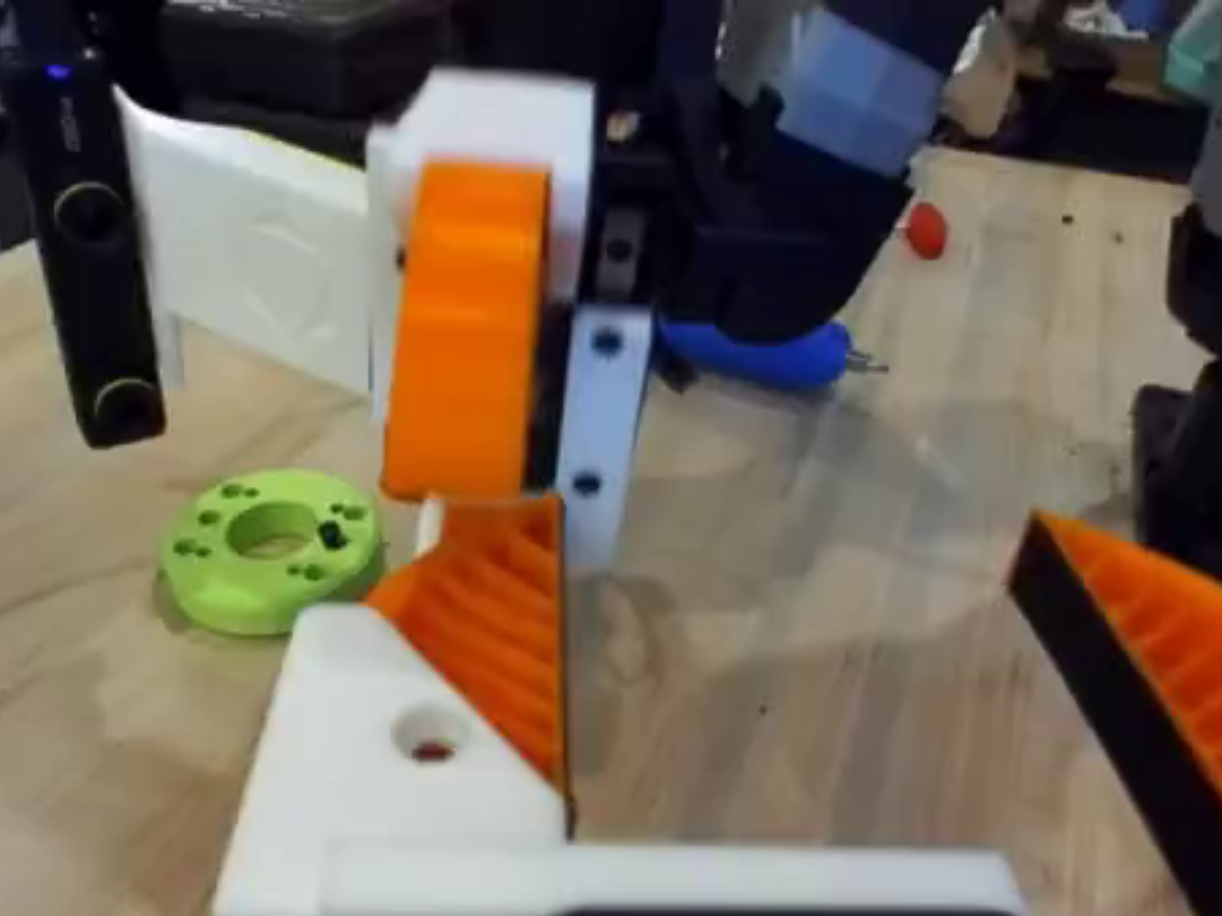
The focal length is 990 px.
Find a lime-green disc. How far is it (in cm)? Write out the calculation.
Pixel: (272, 546)
Opposite edges: (174, 596), (369, 502)
Size in pixels = √((369 − 174)² + (596 − 502)²) = 216 px
Actual size ≈ 8.7 cm
Distance = focal length × actual size ÷ size in pixels = 990 × 8.7 ÷ 216 = 39.9 cm
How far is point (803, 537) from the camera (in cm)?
44.9
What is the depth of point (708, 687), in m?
0.376
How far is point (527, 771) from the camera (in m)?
0.129
